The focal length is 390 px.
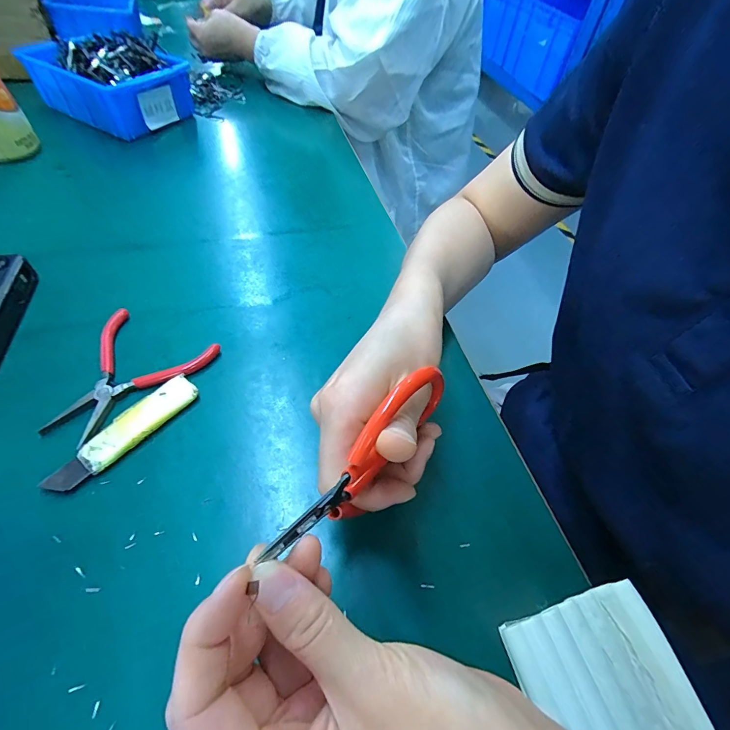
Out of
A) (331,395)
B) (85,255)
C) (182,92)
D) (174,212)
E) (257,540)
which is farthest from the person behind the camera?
(182,92)

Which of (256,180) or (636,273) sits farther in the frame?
(256,180)

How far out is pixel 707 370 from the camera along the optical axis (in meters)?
0.193

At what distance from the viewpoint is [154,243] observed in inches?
15.51

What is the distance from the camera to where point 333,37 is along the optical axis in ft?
1.939

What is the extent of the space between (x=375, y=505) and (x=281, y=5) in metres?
1.002

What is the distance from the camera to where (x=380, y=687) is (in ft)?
0.379

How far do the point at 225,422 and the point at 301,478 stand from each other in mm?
71

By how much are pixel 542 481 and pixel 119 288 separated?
0.403 m

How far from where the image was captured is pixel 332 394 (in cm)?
18.9

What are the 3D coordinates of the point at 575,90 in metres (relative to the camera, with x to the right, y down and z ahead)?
(0.146, -0.191, 0.277)

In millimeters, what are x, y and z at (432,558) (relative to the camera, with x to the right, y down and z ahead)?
(40, 116, 230)

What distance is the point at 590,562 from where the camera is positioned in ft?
0.877

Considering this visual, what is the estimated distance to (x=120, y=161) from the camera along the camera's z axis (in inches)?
20.10

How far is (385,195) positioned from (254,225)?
46.3 cm

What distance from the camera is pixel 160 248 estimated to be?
39.2cm

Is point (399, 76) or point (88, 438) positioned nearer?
point (88, 438)

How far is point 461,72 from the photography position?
28.04 inches

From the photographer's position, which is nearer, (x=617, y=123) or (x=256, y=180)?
(x=617, y=123)

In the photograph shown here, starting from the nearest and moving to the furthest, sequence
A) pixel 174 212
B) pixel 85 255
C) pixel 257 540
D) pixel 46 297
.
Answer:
1. pixel 257 540
2. pixel 46 297
3. pixel 85 255
4. pixel 174 212

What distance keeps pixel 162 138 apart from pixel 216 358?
425 millimetres

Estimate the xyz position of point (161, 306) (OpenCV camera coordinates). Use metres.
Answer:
(-0.180, -0.051, 0.340)

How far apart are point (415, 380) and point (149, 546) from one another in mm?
185
